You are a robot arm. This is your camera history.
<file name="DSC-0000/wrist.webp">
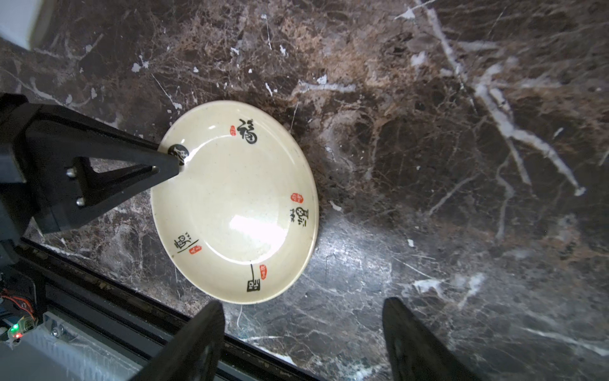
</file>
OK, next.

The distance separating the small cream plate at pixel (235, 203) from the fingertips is 11.1 cm.
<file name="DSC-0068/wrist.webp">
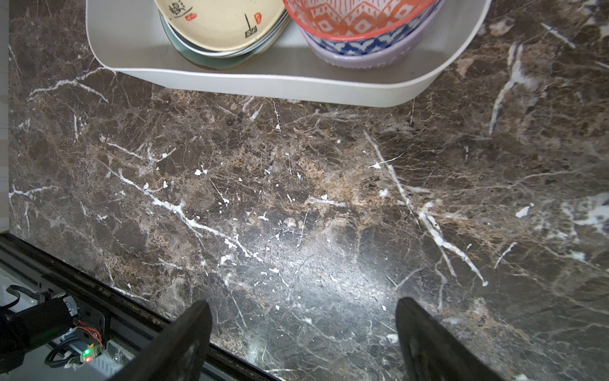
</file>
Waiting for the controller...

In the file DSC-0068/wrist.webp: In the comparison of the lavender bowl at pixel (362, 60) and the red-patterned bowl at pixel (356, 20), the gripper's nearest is the lavender bowl.
